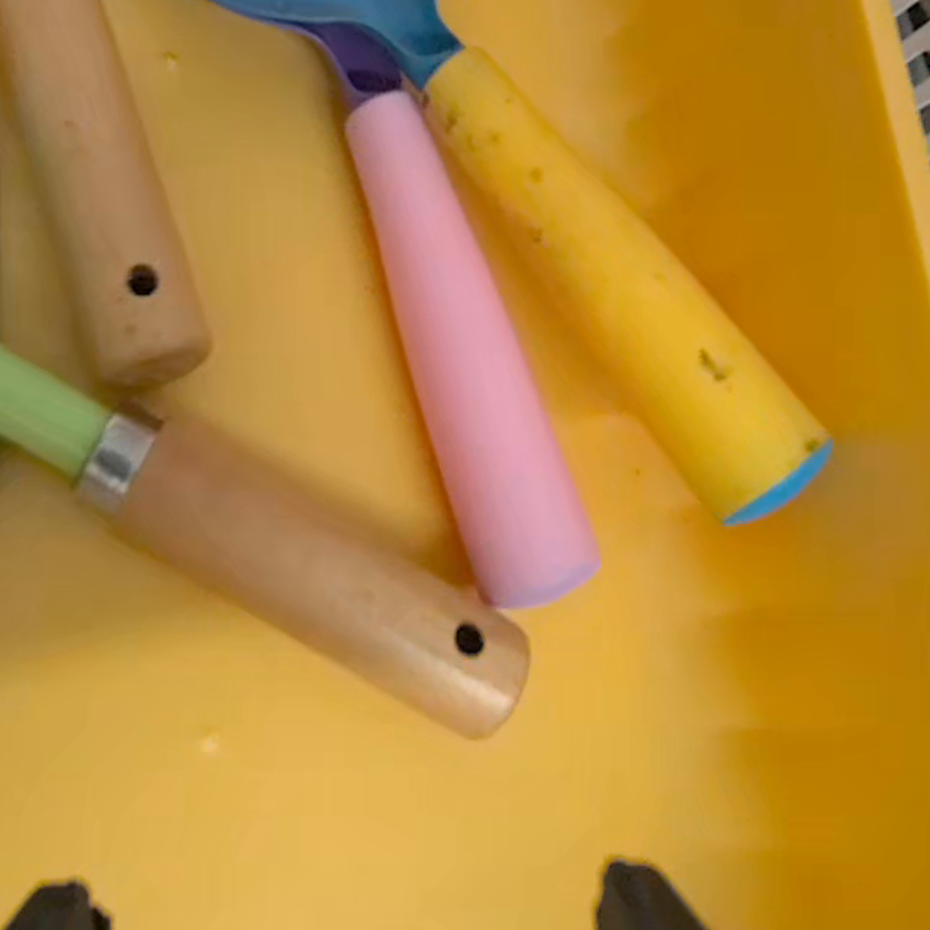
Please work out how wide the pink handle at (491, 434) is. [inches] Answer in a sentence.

The true width of the pink handle at (491, 434) is 0.8 in.

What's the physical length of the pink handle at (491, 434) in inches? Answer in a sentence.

The longest measurement of the pink handle at (491, 434) is around 4.0 in.

